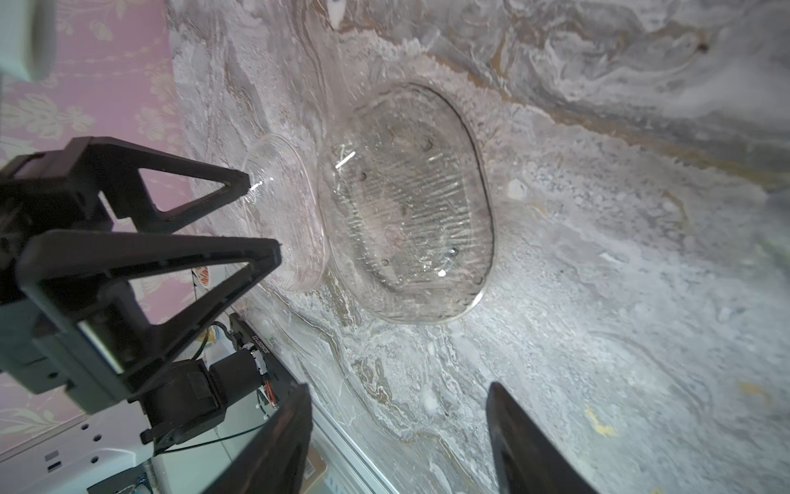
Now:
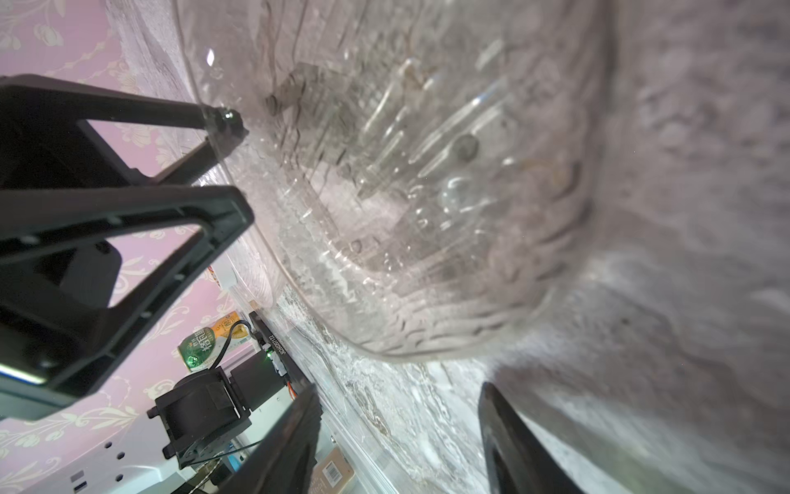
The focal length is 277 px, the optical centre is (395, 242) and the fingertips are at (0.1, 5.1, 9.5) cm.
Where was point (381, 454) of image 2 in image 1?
[370, 429]
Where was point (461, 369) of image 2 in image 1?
[474, 316]
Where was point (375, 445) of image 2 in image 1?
[367, 420]
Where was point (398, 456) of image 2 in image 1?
[392, 421]
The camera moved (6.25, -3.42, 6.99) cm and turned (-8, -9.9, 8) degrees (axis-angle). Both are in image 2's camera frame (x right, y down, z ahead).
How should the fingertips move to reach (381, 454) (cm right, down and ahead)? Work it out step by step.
Same point in image 1: (370, 429)
Lens distortion: small
Corrected for the turn = (370, 429) rotated by (8, 9.9, -8) degrees = (440, 377)
Parallax in y = 377 - 454 = -77 px
Pixels from centre = 377 - 242 = 135 px
Depth = (focal length * move down - pixels from centre * move ahead) / parallax = (277 * (-3.42) - 135 * 6.99) / (-77) = (-947.34 - 943.65) / (-77) = -1890.99 / (-77) = 24.6 cm
Right of the camera: about -1.2 cm
Down from the camera: about 17.6 cm
Offset = (right, down, depth) - fingertips = (-1.2, 17.6, 24.6) - (0.1, 5.1, 9.5) = (-1.3, 12.5, 15.1) cm
Between the fingers? no
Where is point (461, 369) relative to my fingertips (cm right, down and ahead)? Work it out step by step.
Same point in image 1: (474, 316)
Lens distortion: small
Corrected for the turn = (474, 316) rotated by (8, 9.9, -8) degrees = (534, 264)
Parallax in y = 264 - 369 = -105 px
Pixels from centre = 264 - 242 = 22 px
Depth = (focal length * move down - pixels from centre * move ahead) / parallax = (277 * (-3.42) - 22 * 6.99) / (-105) = (-947.34 - 153.78) / (-105) = -1101.12 / (-105) = 10.5 cm
Right of the camera: about 2.5 cm
Down from the camera: about 4.5 cm
Offset = (right, down, depth) - fingertips = (2.5, 4.5, 10.5) - (0.1, 5.1, 9.5) = (2.4, -0.6, 1.0) cm
Between the fingers? maybe
